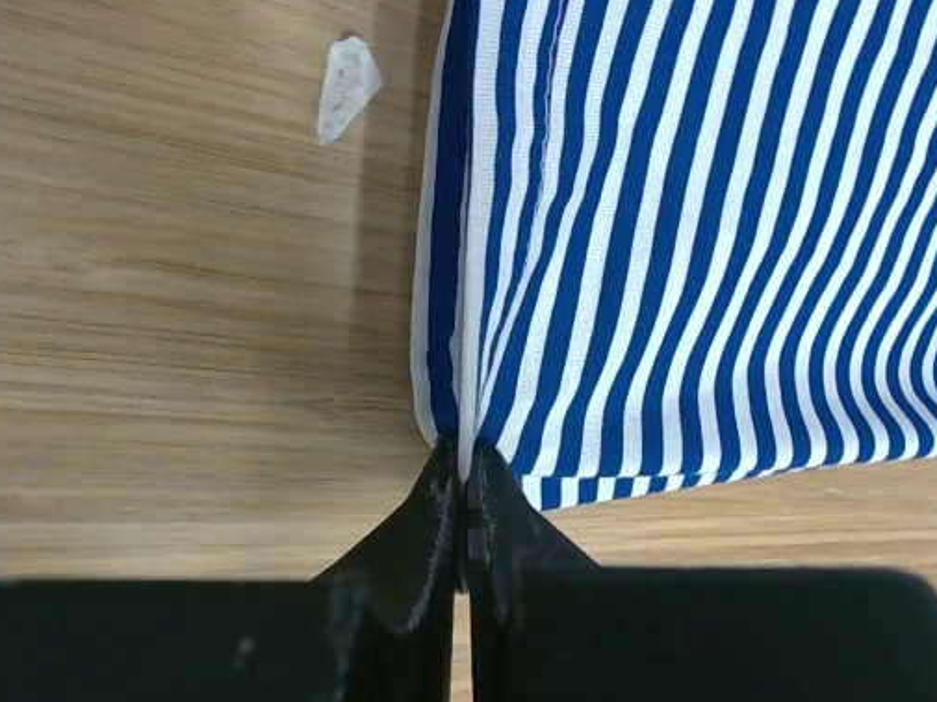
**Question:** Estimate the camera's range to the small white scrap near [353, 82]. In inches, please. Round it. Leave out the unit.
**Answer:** 4

